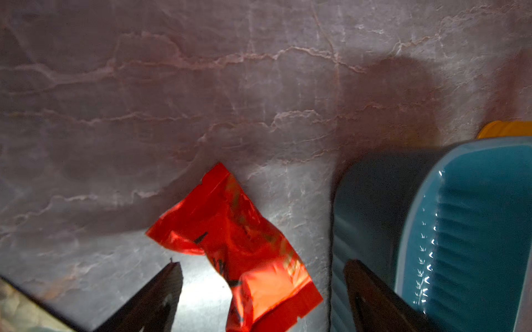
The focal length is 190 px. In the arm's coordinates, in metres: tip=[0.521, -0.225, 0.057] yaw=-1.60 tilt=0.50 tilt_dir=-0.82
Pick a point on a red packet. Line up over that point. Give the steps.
Red packet: at (215, 224)
Going straight down, the gripper lands at: (263, 270)
Error right in the picture: about -0.023 m
Error up in the picture: about 0.022 m
Picture right, in the arm's axes = (cos(yaw), sin(yaw)) = (cos(-1.60), sin(-1.60)) = (-0.029, -1.000)
Picture up, in the arm's axes = (-sin(yaw), cos(yaw)) = (1.000, -0.029)
Move = error right * picture right + error up * picture up = -0.023 * (-0.029, -1.000) + 0.022 * (1.000, -0.029) = (0.023, 0.022) m
New position = tip + move = (0.521, -0.225) + (0.023, 0.022) = (0.544, -0.203) m
Length of the move = sqrt(0.023^2 + 0.022^2) = 0.032 m
Lined up to begin with (within 0.02 m)? 0.032 >= 0.02, so no
